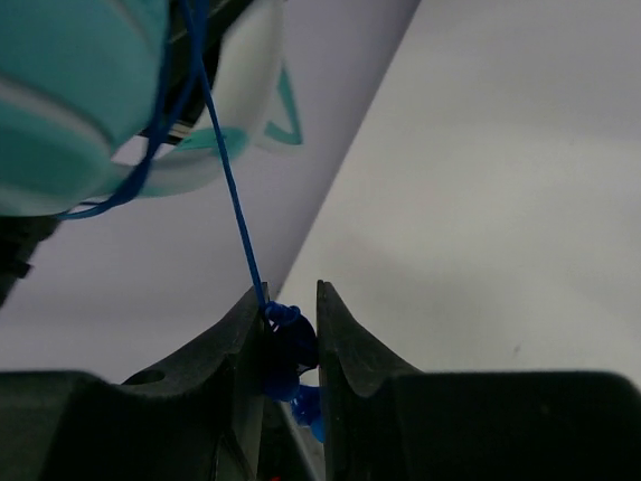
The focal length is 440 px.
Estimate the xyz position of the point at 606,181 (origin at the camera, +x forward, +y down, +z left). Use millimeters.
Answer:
(299, -40, -193)

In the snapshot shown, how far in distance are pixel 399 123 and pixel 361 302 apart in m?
0.242

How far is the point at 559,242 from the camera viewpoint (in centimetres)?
31.3

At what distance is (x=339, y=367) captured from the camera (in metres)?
0.081

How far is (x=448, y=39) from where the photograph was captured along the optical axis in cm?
55.0

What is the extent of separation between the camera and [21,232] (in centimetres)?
26.3

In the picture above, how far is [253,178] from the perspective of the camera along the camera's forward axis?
720 mm

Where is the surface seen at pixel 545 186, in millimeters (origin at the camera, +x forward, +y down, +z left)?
(341, -42, -172)

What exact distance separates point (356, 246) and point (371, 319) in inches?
4.55

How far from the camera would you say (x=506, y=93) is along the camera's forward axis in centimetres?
41.8

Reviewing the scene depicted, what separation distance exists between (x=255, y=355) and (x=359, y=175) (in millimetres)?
554

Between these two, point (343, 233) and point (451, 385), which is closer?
point (451, 385)

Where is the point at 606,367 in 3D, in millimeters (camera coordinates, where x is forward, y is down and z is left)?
(256, 73, -165)

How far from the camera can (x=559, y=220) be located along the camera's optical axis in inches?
12.56

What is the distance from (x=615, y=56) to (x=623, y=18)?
0.034m

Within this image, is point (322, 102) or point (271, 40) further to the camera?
point (322, 102)

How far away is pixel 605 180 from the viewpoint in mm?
298

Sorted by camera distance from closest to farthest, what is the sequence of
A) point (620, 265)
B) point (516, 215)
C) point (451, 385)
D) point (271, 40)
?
point (451, 385) → point (271, 40) → point (620, 265) → point (516, 215)

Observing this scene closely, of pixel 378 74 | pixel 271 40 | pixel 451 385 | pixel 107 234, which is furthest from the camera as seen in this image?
pixel 378 74

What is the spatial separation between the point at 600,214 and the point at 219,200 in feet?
1.800

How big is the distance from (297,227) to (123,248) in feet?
0.931

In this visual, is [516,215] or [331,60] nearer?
[516,215]

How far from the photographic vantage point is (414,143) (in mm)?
529
